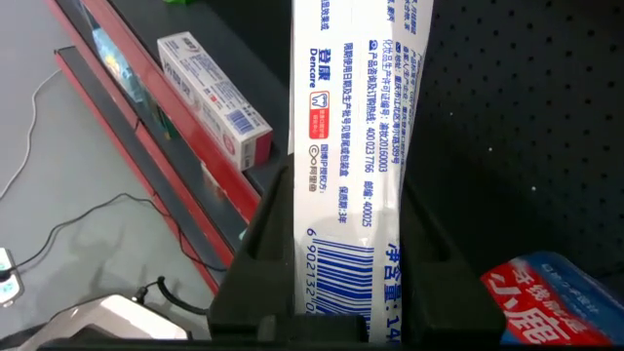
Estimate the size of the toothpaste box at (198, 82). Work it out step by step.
Real span ≈ 20.0 cm
Edges: (161, 39), (265, 160)
Apparent span = √((265 − 161)² + (160 − 39)²) = 160 px
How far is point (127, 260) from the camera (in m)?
1.194
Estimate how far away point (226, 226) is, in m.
0.783
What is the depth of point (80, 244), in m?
1.216
